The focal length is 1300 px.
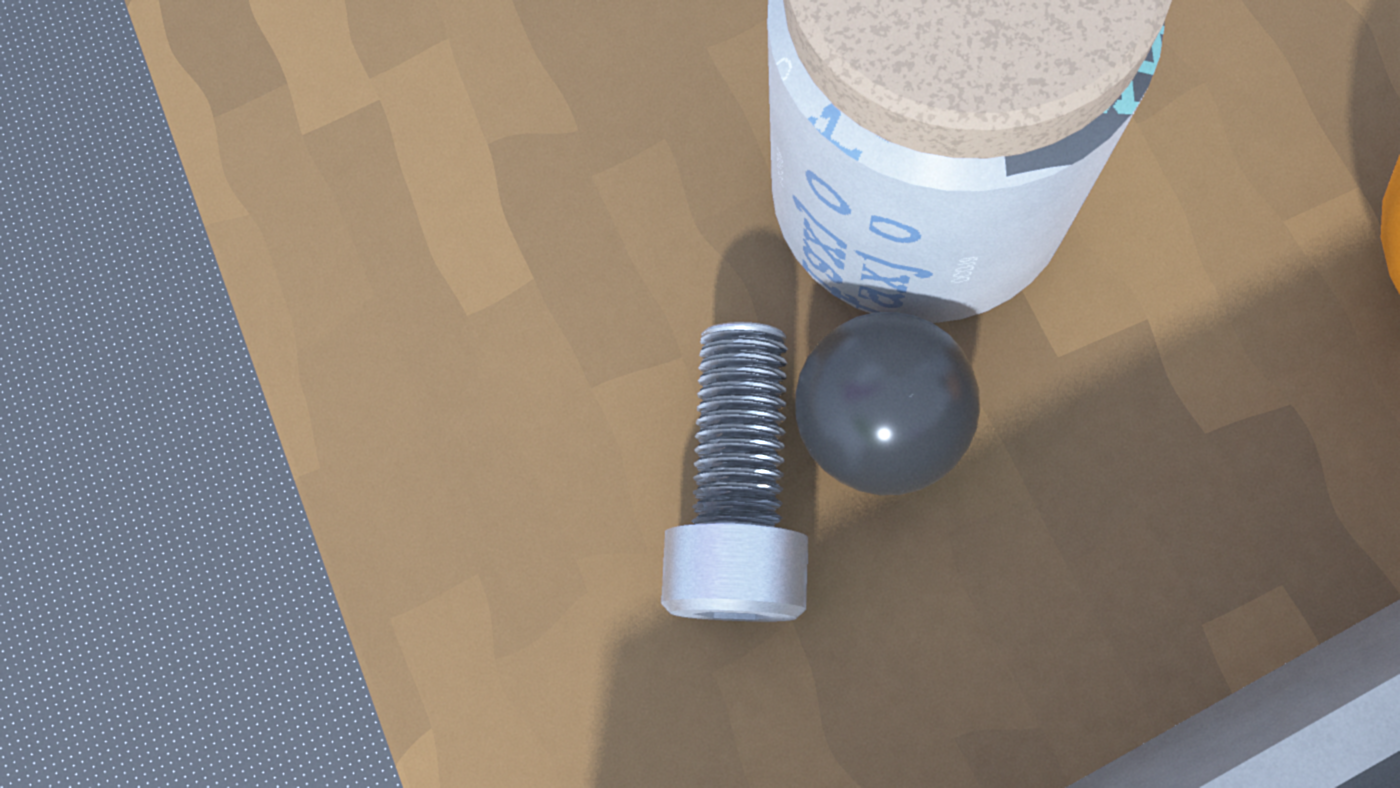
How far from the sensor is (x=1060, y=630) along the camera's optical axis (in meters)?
0.287

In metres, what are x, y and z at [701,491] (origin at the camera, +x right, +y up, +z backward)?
(0.000, -0.021, -0.281)

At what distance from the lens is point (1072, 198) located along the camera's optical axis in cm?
25.0

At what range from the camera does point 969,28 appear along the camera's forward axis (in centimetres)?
21.3

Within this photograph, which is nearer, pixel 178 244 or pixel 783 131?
pixel 783 131

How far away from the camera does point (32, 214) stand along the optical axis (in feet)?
4.280

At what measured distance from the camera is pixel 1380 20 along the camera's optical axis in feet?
1.045

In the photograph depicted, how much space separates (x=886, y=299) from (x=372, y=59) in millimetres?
149

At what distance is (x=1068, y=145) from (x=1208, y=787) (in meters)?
0.109

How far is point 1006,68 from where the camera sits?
0.211 meters

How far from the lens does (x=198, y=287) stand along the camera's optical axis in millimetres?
1273

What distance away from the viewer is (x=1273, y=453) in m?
0.294

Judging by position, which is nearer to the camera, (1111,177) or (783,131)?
(783,131)

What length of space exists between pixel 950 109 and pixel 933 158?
0.016 m

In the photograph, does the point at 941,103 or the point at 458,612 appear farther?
the point at 458,612

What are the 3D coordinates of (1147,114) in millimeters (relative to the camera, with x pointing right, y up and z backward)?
(109, 68, -316)

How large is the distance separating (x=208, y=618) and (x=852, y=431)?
1061mm

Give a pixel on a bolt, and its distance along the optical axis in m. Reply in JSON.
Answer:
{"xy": [737, 490], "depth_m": 0.277}
